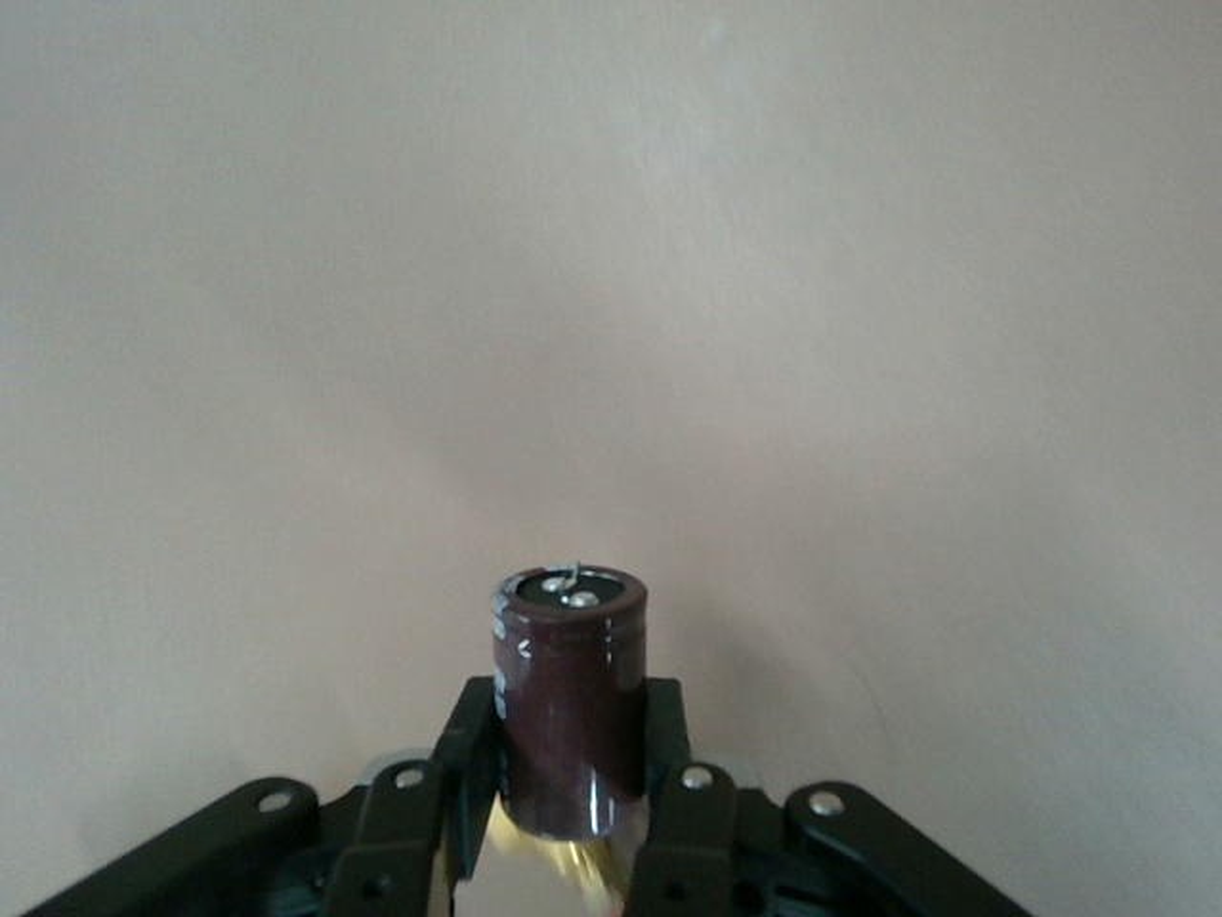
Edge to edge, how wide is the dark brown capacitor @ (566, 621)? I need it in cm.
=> About 2.8 cm.
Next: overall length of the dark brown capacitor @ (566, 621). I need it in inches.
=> 2.0 in end to end.
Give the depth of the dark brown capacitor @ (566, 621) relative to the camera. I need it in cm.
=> Approximately 12.9 cm.
